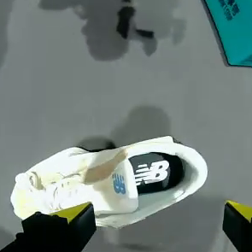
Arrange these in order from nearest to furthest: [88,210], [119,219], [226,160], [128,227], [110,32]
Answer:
[88,210]
[119,219]
[128,227]
[226,160]
[110,32]

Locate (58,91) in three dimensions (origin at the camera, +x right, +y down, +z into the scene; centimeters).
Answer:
(-12.0, -6.2, 30.0)

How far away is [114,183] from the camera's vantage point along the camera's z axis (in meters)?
0.192

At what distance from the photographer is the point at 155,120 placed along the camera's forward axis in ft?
0.980

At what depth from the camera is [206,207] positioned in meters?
0.281

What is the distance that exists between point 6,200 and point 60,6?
0.411m

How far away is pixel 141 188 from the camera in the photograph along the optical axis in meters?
0.247

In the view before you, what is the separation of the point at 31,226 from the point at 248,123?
0.380 metres

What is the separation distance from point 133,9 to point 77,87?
204 mm

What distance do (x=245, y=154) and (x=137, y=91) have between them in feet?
0.798

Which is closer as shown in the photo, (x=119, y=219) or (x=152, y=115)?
(x=119, y=219)

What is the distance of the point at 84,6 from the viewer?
0.327 metres

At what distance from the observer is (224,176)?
29.0 cm

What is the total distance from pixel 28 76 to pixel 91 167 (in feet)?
0.747

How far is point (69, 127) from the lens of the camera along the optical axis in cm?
29.2

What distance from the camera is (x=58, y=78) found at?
303 millimetres

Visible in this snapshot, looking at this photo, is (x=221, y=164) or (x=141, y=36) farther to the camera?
(x=141, y=36)

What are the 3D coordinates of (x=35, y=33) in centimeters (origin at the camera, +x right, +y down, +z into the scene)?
(-19.9, -19.5, 31.5)

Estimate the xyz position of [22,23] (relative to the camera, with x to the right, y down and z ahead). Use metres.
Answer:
(-0.248, -0.236, 0.319)

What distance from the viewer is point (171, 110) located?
302 mm

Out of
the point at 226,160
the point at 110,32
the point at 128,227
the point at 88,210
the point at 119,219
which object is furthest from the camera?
the point at 110,32

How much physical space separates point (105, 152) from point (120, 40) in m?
0.217

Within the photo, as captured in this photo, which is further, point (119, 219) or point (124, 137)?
point (124, 137)
